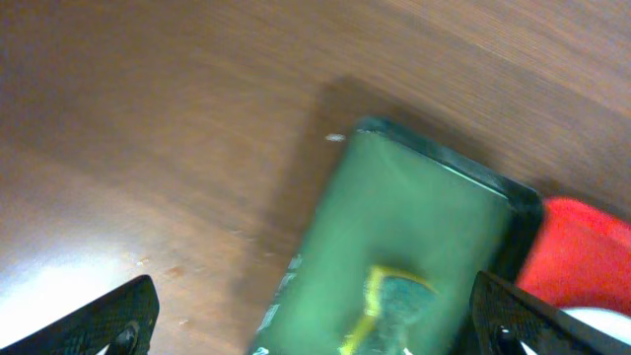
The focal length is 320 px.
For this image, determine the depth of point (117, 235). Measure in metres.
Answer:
0.301 m
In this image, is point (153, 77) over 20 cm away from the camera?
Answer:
yes
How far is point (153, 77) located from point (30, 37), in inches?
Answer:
4.8 in
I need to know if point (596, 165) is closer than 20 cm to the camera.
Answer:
no
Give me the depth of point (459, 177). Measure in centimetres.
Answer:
30.8 cm
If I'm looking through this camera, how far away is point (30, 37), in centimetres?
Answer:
30.1 cm
